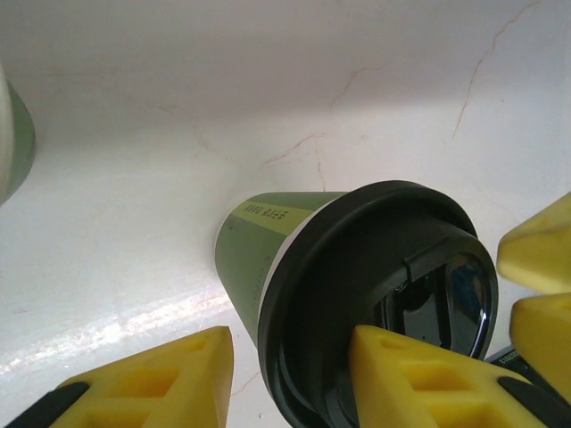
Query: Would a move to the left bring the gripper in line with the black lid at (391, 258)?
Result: No
